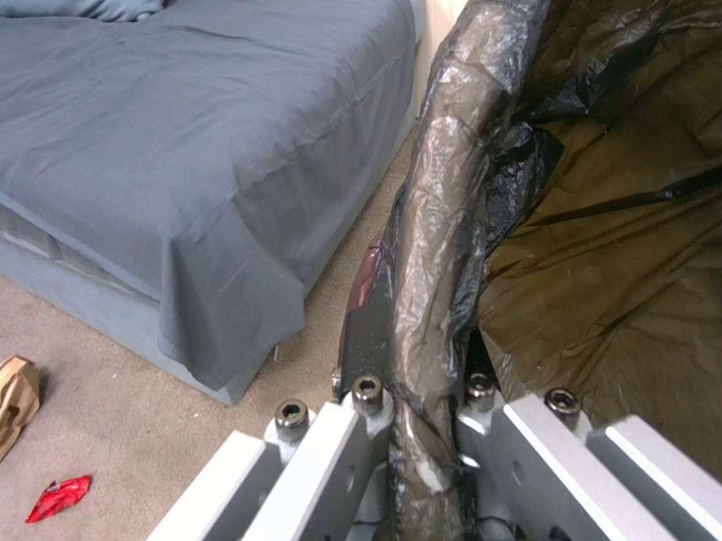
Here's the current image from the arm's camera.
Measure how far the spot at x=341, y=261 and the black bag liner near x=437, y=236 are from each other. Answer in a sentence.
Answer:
The vector from the spot at x=341, y=261 to the black bag liner near x=437, y=236 has a length of 636 mm.
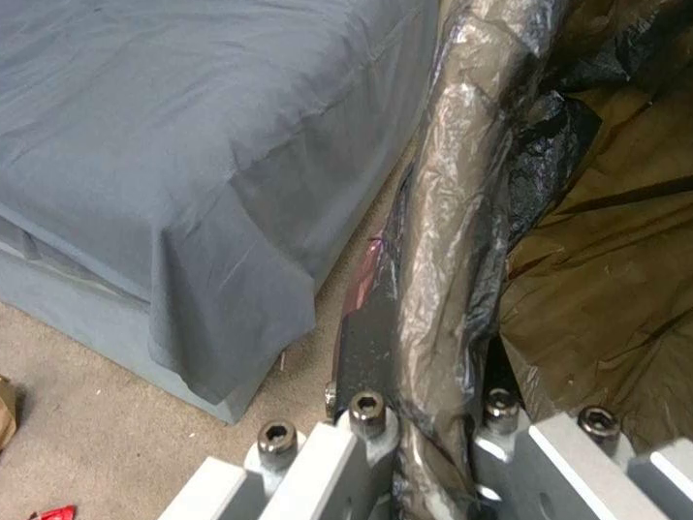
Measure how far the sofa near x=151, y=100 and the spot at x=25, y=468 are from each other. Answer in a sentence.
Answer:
The vector from the sofa near x=151, y=100 to the spot at x=25, y=468 has a length of 386 mm.
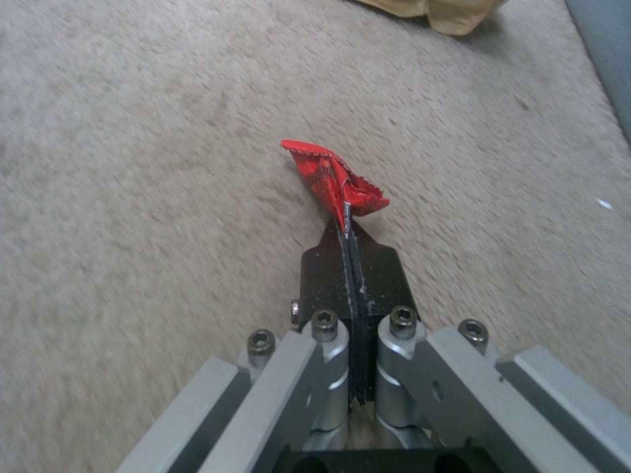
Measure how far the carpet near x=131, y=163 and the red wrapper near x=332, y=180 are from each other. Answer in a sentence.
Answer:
The vector from the carpet near x=131, y=163 to the red wrapper near x=332, y=180 has a length of 76 mm.
